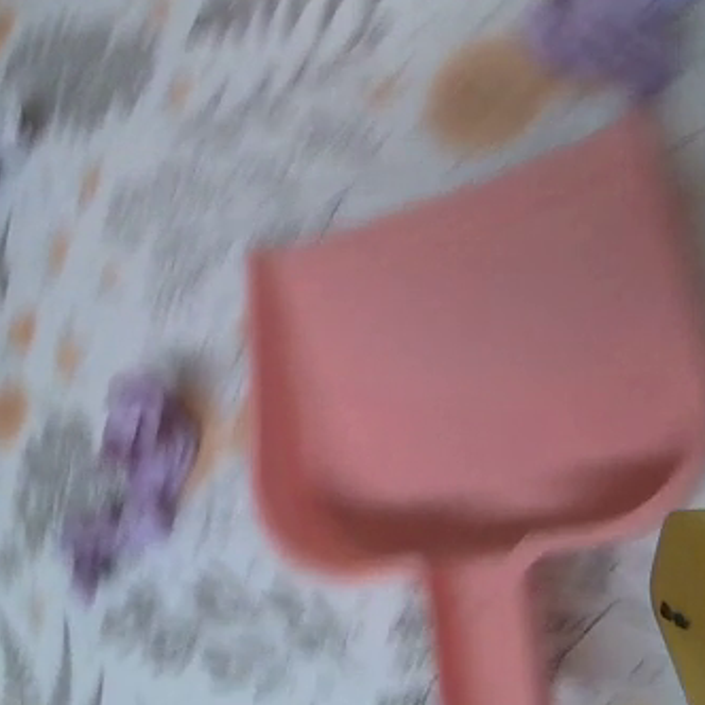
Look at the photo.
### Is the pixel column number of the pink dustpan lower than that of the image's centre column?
no

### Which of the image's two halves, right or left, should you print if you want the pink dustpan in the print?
right

